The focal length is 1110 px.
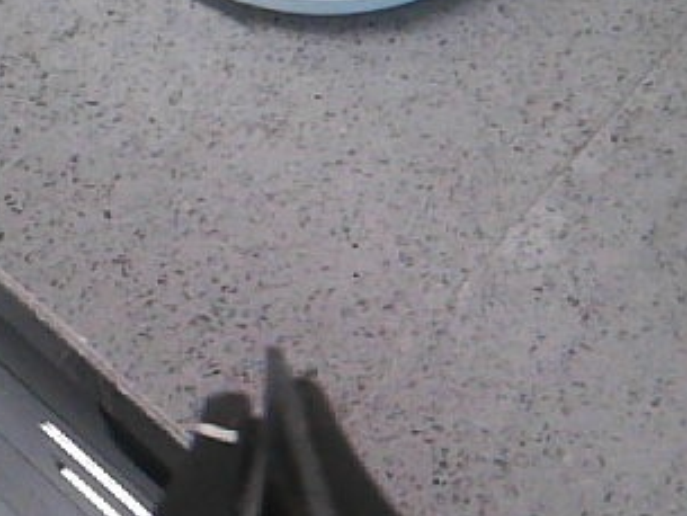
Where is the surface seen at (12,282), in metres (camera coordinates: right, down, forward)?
(-0.103, 0.008, 0.341)

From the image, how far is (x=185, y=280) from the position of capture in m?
0.348

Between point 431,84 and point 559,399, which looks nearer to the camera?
point 559,399

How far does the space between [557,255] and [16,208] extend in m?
0.176

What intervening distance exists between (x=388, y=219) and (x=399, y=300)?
0.029m

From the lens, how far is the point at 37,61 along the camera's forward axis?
0.380m

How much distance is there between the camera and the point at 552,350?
35.1 centimetres

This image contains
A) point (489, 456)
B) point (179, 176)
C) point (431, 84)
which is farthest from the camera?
point (431, 84)

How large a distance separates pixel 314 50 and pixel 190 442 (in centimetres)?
15.1

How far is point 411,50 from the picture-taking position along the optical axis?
40.0 cm

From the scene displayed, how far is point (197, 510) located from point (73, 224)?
27.6 cm

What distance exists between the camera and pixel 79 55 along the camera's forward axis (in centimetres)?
38.4

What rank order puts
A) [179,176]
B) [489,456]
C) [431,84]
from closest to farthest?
[489,456] → [179,176] → [431,84]

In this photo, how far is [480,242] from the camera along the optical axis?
1.201 ft

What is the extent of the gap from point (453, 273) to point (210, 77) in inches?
4.31

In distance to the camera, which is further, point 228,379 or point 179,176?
point 179,176

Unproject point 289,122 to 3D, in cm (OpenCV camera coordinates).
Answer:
(-1.9, -4.7, 38.0)

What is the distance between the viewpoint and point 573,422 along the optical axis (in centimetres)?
34.1

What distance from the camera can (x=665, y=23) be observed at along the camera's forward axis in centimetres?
41.8

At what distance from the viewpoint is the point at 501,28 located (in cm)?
40.9

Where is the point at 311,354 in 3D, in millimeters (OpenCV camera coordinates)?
(-10, 29, 342)

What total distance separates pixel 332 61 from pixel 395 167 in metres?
0.049
